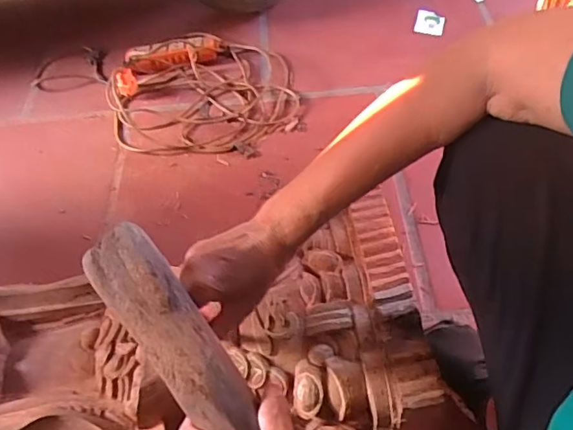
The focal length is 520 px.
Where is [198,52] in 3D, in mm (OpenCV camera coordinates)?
(-181, -333, 1059)

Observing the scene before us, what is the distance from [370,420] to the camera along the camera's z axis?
0.510 metres

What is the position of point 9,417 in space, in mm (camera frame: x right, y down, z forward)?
(-288, 210, 536)

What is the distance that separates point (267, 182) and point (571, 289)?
598 millimetres

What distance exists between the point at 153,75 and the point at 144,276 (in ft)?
2.659

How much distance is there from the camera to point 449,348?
26.38 inches

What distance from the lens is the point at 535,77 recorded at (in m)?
0.325

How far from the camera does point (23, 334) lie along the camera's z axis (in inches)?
24.22

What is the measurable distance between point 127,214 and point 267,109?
13.27 inches

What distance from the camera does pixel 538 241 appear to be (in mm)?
382

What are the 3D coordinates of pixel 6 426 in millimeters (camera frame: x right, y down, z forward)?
(-286, 216, 528)

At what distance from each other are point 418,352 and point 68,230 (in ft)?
2.127

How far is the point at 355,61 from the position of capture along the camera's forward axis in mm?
1152

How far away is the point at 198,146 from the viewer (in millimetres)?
969

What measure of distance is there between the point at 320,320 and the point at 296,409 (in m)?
0.089

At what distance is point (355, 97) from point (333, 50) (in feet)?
0.554

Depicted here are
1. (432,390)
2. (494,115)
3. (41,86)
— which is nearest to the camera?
(494,115)

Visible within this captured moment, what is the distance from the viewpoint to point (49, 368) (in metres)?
0.581

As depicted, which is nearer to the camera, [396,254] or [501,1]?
[396,254]

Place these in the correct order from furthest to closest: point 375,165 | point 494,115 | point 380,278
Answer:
1. point 380,278
2. point 375,165
3. point 494,115

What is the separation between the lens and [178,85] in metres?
1.084

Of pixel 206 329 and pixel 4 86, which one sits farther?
pixel 4 86
